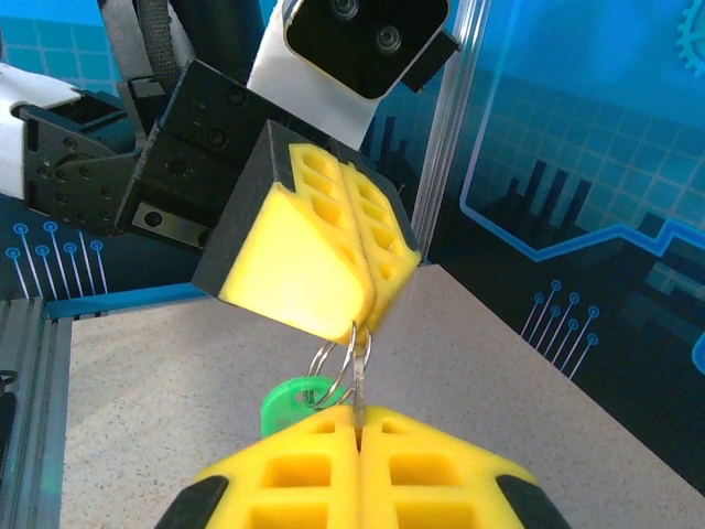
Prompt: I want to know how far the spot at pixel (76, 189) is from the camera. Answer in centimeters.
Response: 22 cm

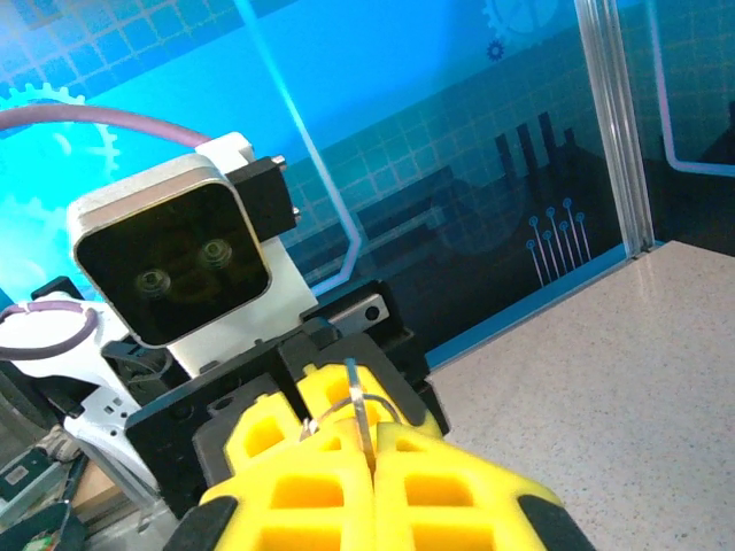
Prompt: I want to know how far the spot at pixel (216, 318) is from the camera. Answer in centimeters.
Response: 14 cm

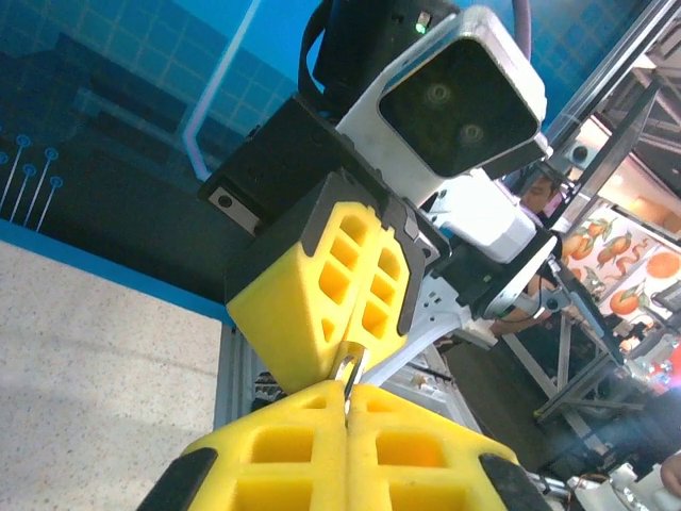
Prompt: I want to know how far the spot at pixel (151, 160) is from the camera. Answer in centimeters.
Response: 63 cm

